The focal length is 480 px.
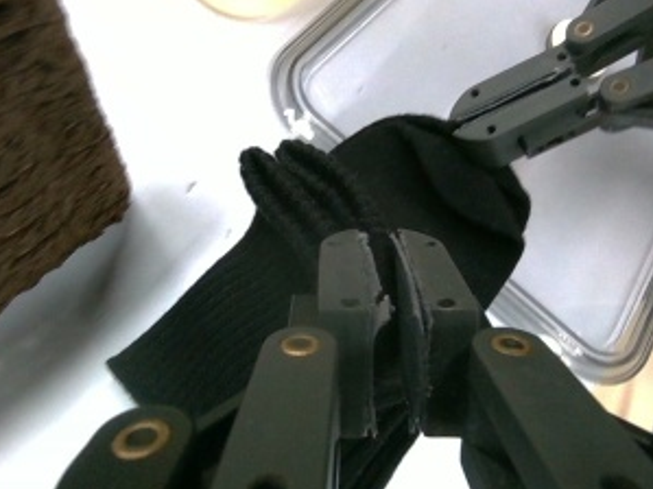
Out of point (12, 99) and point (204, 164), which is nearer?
point (12, 99)

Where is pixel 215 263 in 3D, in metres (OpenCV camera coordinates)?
(-0.037, 0.006, 0.159)

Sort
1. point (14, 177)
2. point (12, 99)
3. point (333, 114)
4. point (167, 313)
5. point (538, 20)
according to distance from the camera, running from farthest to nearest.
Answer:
point (538, 20), point (333, 114), point (167, 313), point (14, 177), point (12, 99)

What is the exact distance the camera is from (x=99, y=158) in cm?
12.5

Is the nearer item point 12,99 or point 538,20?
point 12,99

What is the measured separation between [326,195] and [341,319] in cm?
5.1

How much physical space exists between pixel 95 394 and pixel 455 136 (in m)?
0.142

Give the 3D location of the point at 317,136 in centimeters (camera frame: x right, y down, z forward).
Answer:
(-0.4, -4.4, 19.3)

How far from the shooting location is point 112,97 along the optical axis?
0.583ft

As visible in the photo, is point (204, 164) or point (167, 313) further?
point (204, 164)

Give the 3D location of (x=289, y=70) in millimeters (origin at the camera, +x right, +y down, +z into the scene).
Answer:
(-16, -73, 198)

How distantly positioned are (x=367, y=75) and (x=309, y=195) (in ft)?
0.369

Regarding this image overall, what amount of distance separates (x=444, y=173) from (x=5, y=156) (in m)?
0.115

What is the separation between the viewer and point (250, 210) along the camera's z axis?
18.0cm

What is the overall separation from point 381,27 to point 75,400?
0.196 m

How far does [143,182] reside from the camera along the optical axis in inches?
6.77

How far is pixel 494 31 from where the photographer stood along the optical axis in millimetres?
239

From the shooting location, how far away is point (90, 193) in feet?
0.450

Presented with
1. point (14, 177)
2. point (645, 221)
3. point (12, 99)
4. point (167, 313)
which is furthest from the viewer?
point (645, 221)

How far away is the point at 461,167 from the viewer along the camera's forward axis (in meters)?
0.160

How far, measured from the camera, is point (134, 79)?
18.2 centimetres

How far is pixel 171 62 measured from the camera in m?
0.188

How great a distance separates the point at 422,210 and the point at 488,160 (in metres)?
0.031
